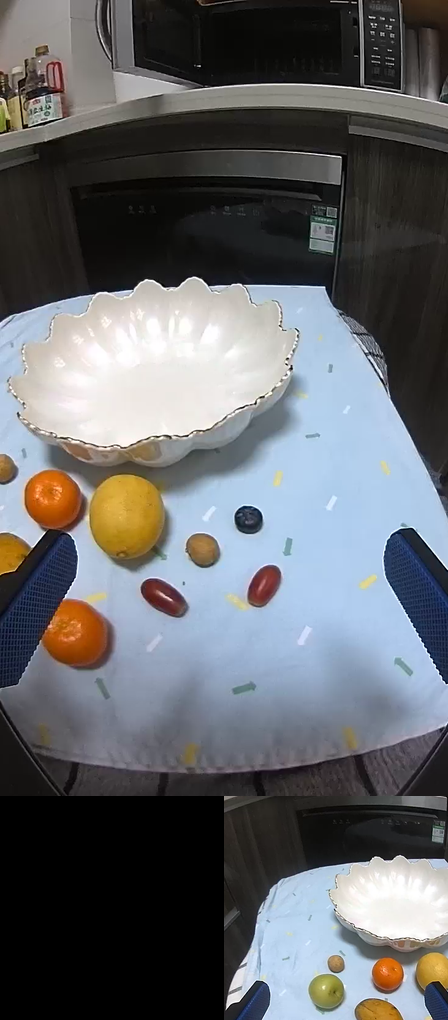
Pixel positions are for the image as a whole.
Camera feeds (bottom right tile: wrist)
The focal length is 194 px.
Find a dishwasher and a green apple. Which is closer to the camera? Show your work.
Dishwasher: pixel (371, 830), depth ≈ 64.5 cm
Green apple: pixel (325, 991), depth ≈ 23.6 cm
Depths: 23.6 < 64.5
Answer: green apple
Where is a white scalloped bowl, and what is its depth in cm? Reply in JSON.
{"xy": [400, 900], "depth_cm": 42.0}
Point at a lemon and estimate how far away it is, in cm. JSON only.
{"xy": [434, 971], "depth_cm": 23.2}
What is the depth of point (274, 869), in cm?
72.3
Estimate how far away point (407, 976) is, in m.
0.283
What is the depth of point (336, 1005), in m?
0.248
